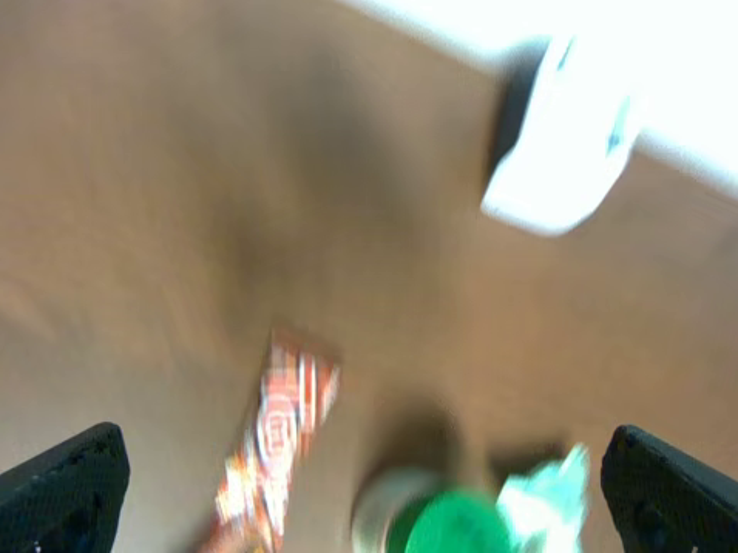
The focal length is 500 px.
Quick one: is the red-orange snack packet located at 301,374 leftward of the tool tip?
yes

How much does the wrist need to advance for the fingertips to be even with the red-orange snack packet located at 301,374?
about 20.6cm

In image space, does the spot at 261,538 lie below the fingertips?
yes

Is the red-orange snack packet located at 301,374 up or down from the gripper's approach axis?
down

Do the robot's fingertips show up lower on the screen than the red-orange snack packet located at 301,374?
yes

